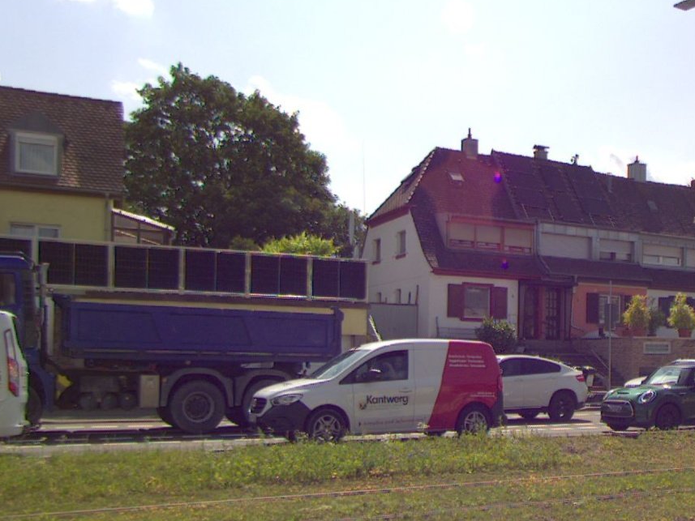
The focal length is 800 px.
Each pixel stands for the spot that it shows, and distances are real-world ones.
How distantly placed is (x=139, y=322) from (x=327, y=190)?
3073 centimetres

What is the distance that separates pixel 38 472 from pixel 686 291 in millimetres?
34651

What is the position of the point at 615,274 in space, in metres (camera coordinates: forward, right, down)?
(35.99, 12.48, 0.47)

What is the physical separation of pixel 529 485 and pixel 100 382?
10191 mm

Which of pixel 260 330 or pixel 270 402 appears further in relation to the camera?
pixel 260 330

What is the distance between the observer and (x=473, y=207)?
3451 cm

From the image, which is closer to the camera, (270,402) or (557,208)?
(270,402)

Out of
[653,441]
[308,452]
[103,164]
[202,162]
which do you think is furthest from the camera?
[202,162]

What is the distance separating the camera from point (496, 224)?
35.1 metres

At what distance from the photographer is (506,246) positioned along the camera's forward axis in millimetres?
35115

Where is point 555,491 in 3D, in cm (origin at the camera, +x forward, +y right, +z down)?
(834, 225, 242)

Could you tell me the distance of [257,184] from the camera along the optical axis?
4318 centimetres

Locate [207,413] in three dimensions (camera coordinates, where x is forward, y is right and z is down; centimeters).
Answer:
(1665, -273, 296)

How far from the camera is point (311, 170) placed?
46.6 meters

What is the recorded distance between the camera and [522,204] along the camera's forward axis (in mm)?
36992

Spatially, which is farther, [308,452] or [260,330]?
[260,330]

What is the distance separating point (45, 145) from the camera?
1139 inches

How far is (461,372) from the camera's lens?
45.8 feet

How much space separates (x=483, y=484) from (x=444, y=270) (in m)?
24.7

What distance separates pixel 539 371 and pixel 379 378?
25.7 ft

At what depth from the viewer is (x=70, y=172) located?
28661 millimetres

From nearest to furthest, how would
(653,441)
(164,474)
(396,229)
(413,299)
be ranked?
(164,474) → (653,441) → (413,299) → (396,229)

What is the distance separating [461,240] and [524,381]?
1527 centimetres
